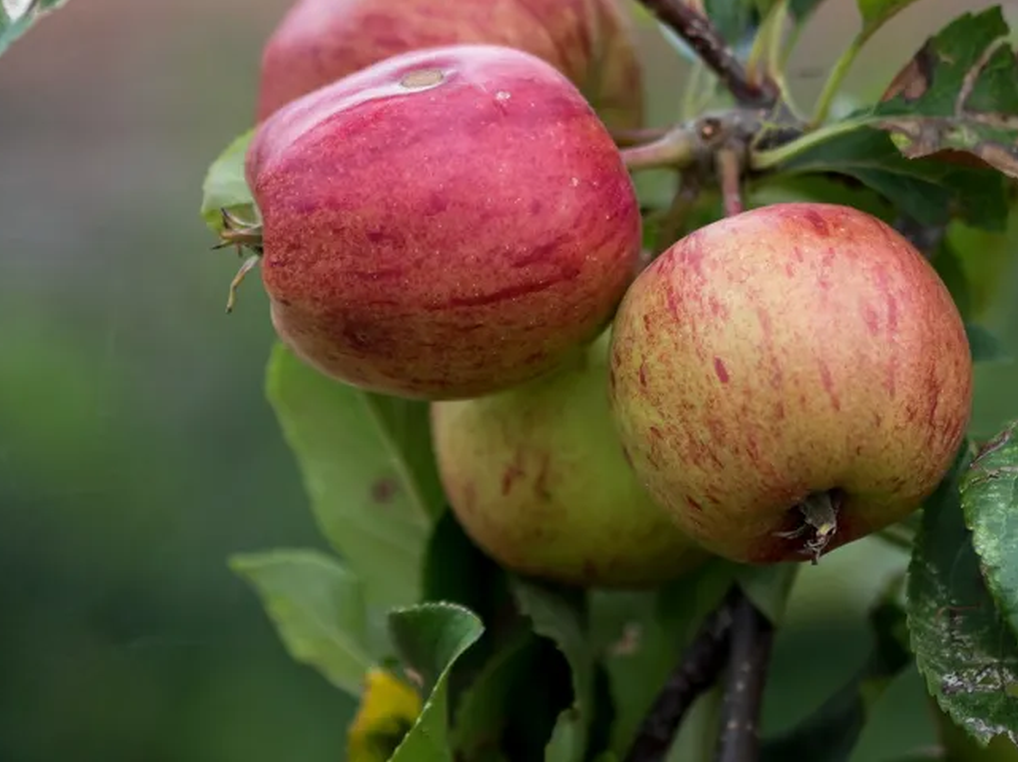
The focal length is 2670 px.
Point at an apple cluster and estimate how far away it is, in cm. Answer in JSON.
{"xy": [558, 289], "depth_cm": 45.6}
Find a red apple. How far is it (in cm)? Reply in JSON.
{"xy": [443, 223], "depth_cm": 44.9}
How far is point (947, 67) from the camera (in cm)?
48.0
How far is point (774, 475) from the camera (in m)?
0.438
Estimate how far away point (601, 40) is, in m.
0.530
